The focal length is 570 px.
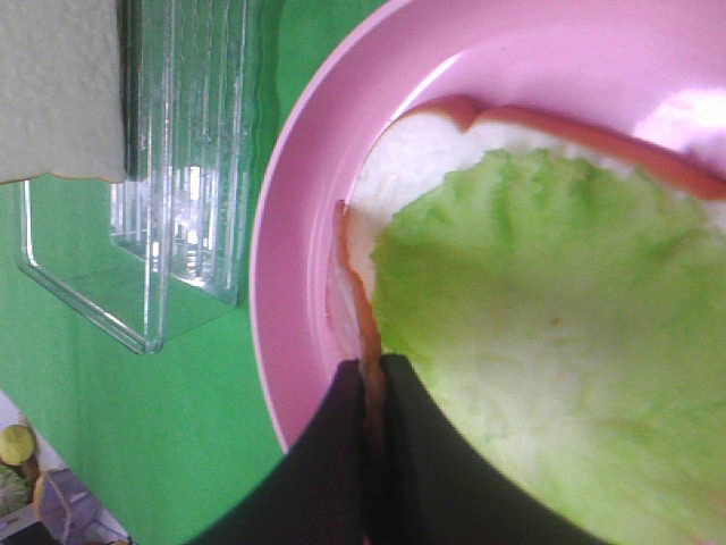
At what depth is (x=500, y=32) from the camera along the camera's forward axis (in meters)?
0.158

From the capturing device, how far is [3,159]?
0.875ft

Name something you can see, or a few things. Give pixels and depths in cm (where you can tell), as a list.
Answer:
- bacon (345, 284)
- lettuce (546, 341): 14.5 cm

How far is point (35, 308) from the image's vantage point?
0.433 m

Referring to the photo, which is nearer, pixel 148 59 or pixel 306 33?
pixel 306 33

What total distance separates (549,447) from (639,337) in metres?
0.040

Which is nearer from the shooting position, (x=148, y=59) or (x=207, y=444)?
(x=148, y=59)

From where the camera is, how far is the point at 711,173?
0.136 metres

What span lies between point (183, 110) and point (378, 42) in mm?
143

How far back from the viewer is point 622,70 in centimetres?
14.5

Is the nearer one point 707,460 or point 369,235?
point 707,460

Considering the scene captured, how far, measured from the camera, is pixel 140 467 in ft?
1.205

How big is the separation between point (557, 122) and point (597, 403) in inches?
2.85

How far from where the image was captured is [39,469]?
1122 millimetres

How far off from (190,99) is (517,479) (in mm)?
213

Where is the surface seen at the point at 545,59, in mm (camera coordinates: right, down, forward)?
(50, -52, 156)

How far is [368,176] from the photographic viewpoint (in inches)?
7.06

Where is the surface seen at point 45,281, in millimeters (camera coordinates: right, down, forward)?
(-161, 15, 291)
